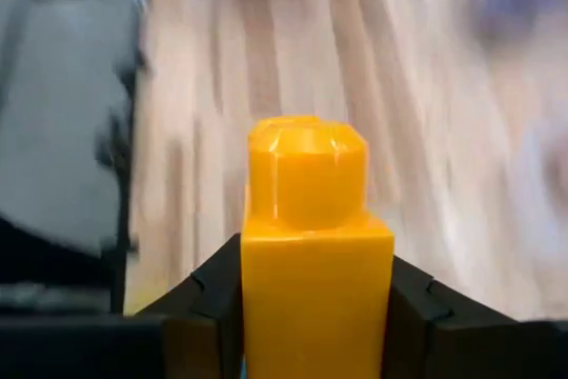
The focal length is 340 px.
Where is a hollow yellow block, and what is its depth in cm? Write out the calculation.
Position in the image: (317, 245)
Edges: (241, 247), (392, 247)
Size in the image = 392 - 241 = 151 px
True size ~ 3.1 cm
Depth = focal length * true size / size in the image = 340 * 3.1 / 151 = 7.0 cm
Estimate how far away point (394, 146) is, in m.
0.432
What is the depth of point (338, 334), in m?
0.073
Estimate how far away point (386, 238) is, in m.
0.069
